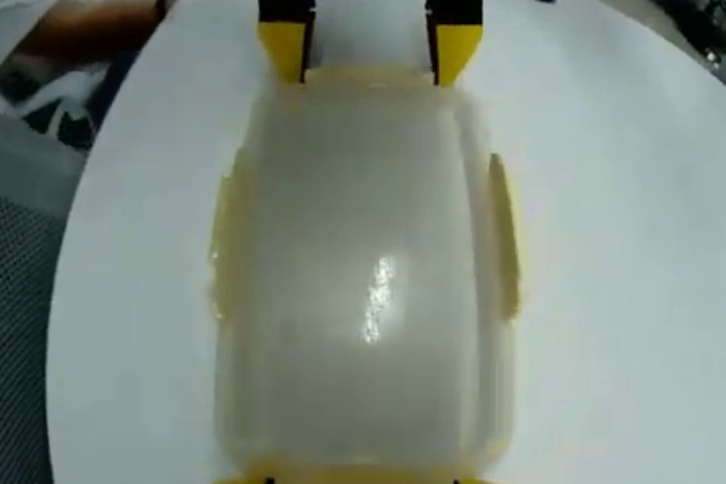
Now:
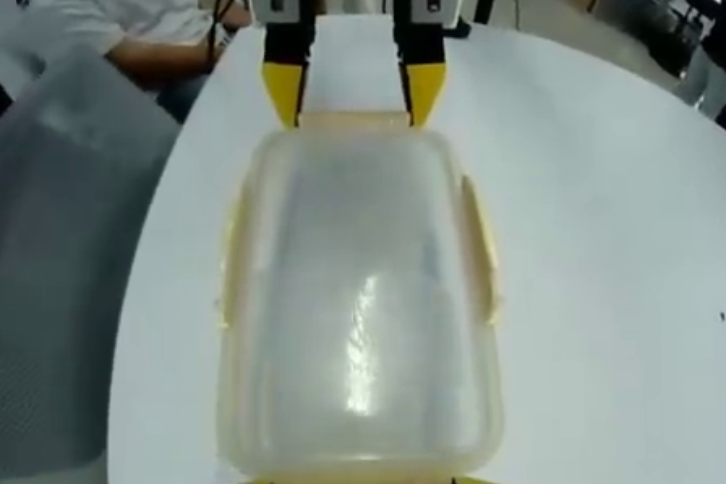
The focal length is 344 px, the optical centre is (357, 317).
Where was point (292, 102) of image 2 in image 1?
moved
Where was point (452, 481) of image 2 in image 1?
on the gripper
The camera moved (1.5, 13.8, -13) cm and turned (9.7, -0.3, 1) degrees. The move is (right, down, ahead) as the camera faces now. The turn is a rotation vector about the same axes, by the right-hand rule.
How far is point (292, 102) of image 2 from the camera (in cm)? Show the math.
Same point in image 1: it moved, so can't triangulate
Depth ≈ 15.6 cm
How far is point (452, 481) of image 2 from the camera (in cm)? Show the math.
Same point in image 1: it moves with the camera, so can't triangulate
Depth ≈ 10.3 cm
